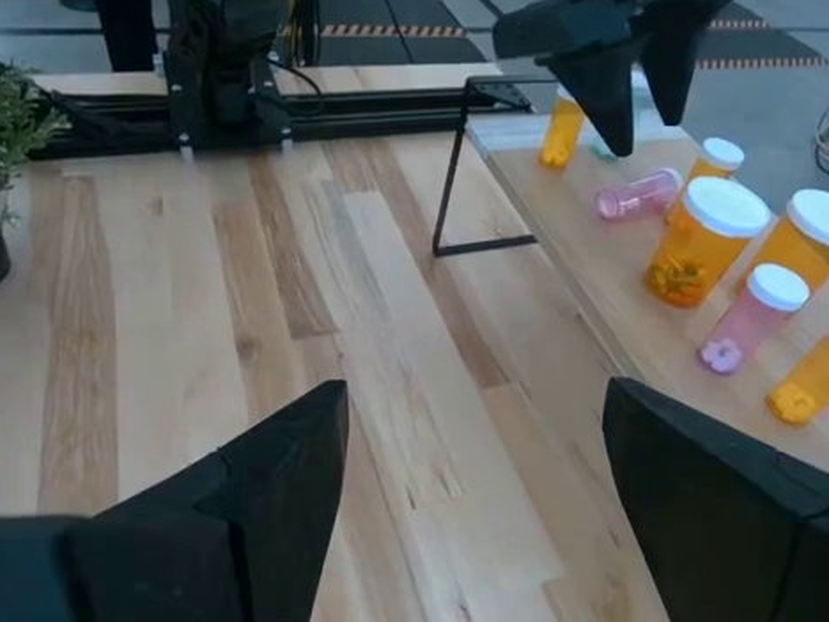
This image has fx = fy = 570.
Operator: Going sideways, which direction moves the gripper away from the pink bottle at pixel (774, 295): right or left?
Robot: left
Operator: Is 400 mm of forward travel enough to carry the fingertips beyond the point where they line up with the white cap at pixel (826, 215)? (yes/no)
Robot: Yes
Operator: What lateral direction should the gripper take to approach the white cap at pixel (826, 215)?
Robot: right
